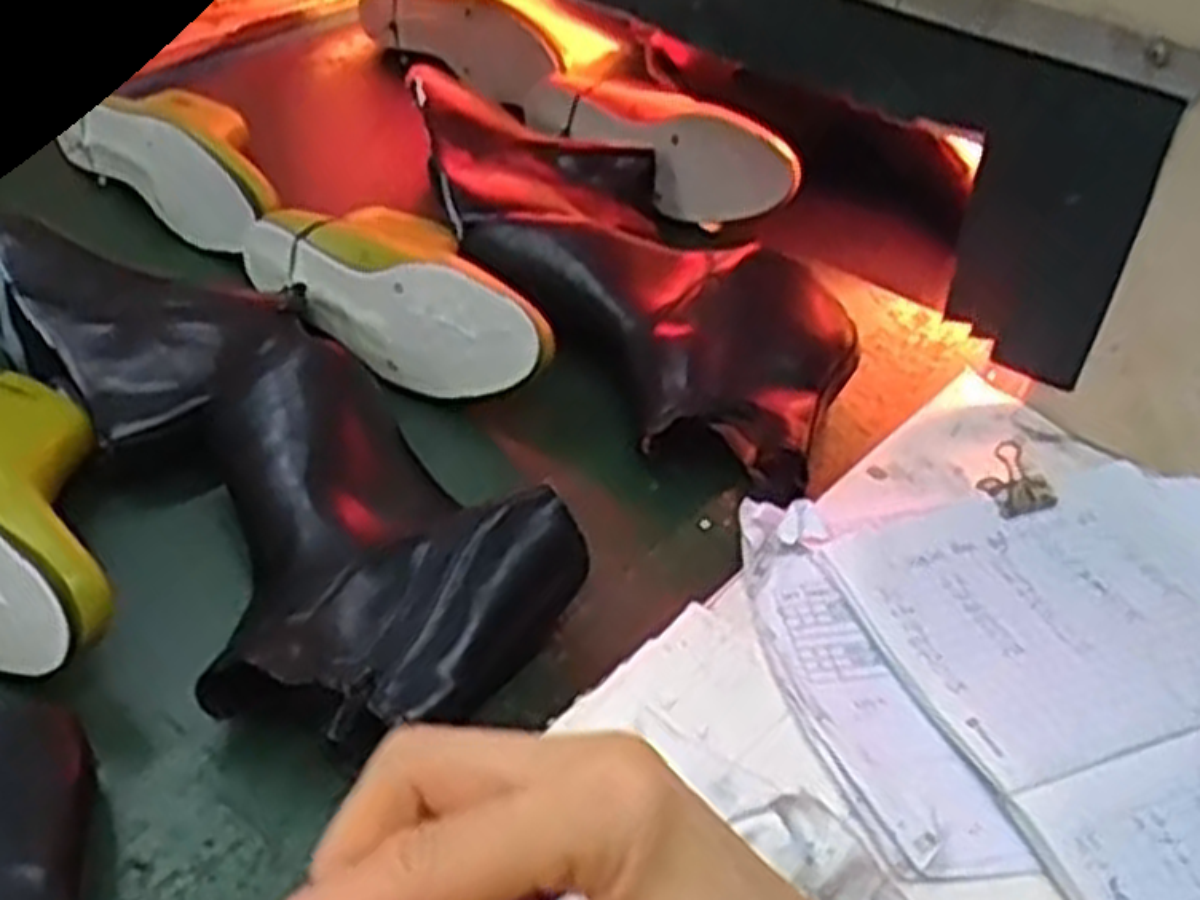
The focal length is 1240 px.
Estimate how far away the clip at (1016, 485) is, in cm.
65.9
